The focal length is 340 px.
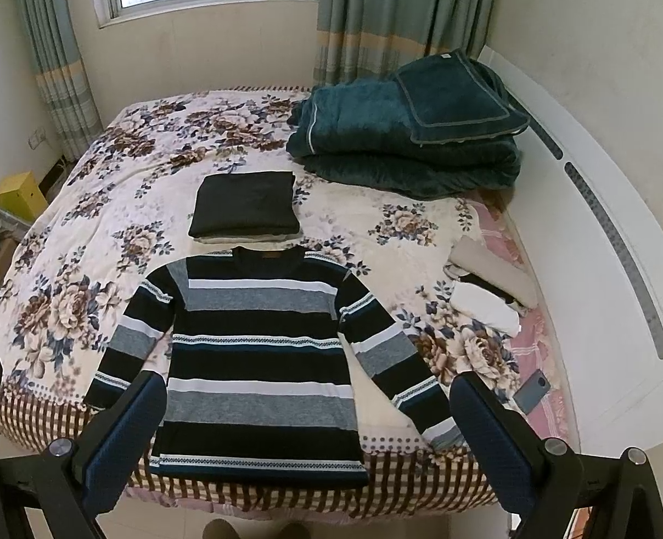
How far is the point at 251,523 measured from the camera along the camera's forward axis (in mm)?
857

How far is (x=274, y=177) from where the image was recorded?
966 mm

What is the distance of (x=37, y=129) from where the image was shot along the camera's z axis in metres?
1.467

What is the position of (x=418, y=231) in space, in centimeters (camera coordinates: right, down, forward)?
(26.6, -11.6, 100.2)

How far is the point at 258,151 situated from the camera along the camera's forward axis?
1.181 meters

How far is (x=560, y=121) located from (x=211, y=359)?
1.291 m

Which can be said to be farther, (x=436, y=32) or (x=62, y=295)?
(x=436, y=32)

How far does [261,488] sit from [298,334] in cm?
35.9

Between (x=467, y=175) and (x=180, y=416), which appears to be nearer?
(x=180, y=416)

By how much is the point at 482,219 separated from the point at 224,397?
993 millimetres

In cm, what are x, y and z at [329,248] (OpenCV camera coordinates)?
(-0.5, -5.7, 93.2)

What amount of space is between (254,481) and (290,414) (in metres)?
0.163

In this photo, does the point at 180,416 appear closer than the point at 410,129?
Yes

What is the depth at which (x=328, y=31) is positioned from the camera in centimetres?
137.2

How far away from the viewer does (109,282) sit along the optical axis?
0.789 m

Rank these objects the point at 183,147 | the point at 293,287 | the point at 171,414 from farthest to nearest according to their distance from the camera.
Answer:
the point at 183,147
the point at 293,287
the point at 171,414

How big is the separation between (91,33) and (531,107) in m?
2.350

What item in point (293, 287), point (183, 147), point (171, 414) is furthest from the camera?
point (183, 147)

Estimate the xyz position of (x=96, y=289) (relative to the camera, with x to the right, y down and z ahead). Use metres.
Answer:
(-0.651, 0.052, 0.770)

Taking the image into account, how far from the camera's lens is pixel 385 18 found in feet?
4.311

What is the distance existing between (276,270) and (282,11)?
1.438m

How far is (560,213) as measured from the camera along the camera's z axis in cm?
89.1

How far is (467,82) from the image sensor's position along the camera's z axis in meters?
0.995
